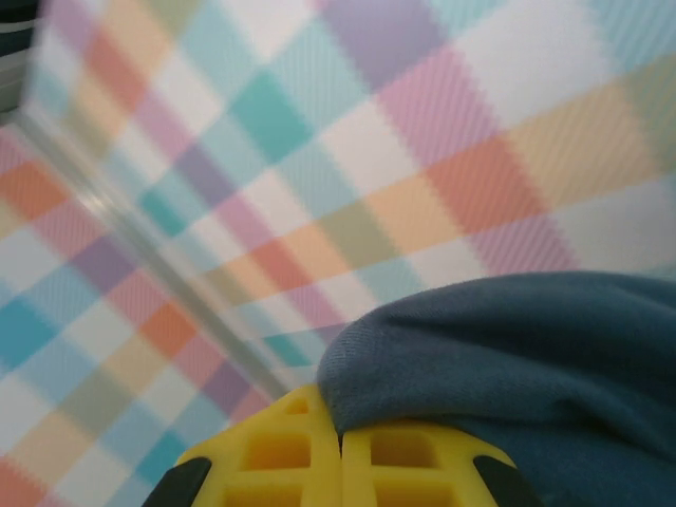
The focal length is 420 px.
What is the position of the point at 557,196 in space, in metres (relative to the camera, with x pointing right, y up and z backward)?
(0.203, 0.053, -0.374)

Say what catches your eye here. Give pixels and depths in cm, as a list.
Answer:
- blue t-shirt (528, 359): 8.0 cm

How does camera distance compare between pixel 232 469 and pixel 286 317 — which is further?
pixel 286 317

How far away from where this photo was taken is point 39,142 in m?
0.74

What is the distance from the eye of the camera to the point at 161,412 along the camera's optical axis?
2.566ft

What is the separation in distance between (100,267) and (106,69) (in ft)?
1.21

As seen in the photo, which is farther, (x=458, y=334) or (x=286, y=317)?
(x=286, y=317)

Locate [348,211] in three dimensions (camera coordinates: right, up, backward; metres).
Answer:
(0.018, 0.053, -0.512)

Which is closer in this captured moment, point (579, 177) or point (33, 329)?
point (579, 177)

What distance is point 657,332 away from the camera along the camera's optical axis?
78mm

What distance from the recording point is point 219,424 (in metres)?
0.85

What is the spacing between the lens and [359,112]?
418mm

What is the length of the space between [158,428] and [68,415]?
0.512 feet

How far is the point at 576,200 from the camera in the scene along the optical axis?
368mm

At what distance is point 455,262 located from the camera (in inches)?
18.89

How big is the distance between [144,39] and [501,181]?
44.0cm

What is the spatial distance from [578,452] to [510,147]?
342 mm

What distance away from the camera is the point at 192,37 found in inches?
17.99
